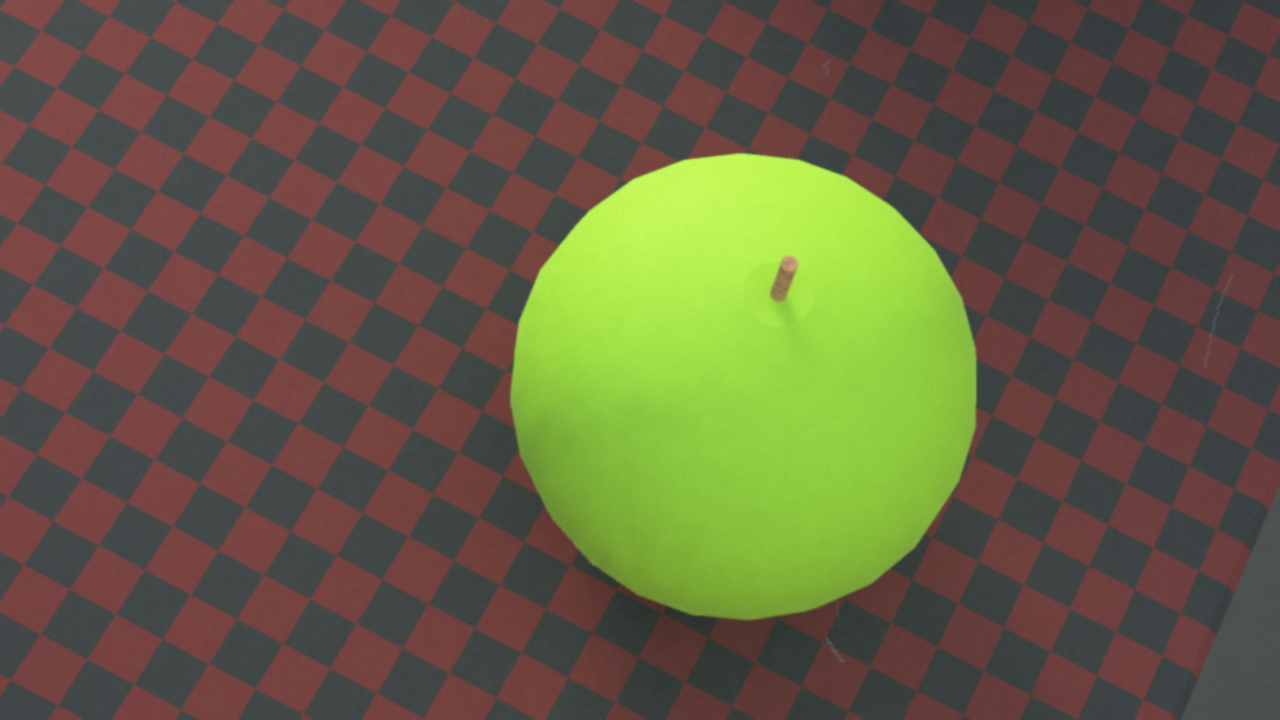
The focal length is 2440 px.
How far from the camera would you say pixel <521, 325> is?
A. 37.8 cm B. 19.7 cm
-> A
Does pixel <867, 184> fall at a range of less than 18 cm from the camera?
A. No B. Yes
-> A
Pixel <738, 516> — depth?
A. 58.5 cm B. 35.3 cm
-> B
